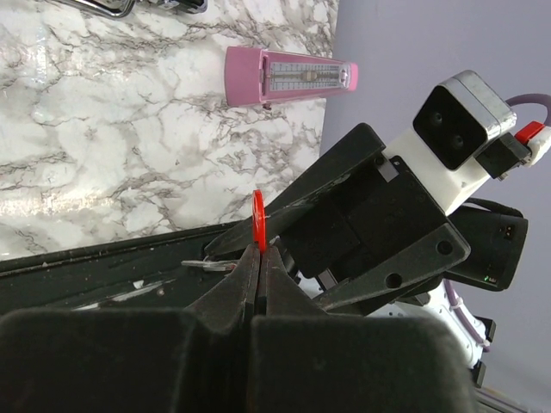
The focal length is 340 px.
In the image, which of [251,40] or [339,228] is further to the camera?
[251,40]

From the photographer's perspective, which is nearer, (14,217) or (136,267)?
(14,217)

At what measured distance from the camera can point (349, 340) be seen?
3.2cm

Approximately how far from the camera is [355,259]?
0.22m

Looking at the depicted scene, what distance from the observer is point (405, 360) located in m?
0.03

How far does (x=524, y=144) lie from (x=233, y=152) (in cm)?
47.9

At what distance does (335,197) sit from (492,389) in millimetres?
727

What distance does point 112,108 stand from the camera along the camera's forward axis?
41.5 centimetres

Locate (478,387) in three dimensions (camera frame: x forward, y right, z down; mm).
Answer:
(430, 258, 228)

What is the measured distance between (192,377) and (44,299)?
453 mm

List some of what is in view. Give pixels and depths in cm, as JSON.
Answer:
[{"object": "pink box", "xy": [288, 77], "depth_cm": 50.4}]

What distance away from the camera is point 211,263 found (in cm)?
60.6

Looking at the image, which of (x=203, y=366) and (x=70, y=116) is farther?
(x=70, y=116)

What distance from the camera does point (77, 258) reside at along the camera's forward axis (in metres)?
0.42

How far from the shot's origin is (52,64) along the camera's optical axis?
356 millimetres

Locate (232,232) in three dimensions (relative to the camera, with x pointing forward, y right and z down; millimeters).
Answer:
(185, -25, 12)

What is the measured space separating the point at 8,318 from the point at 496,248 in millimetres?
274

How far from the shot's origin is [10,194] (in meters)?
0.35
